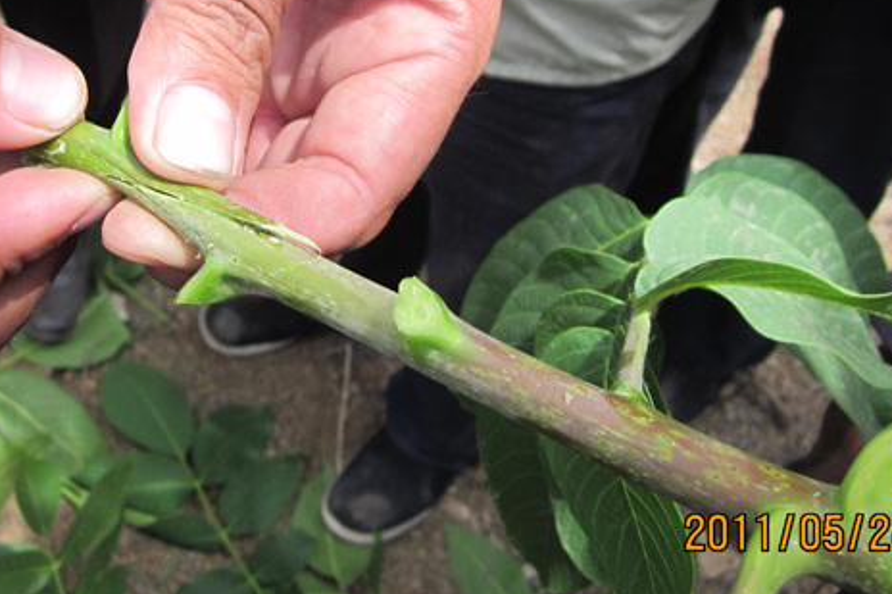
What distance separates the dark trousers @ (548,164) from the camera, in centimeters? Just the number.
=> 76.2
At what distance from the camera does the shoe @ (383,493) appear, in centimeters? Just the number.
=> 92.5
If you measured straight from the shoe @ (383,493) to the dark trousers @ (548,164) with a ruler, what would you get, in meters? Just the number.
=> 0.296
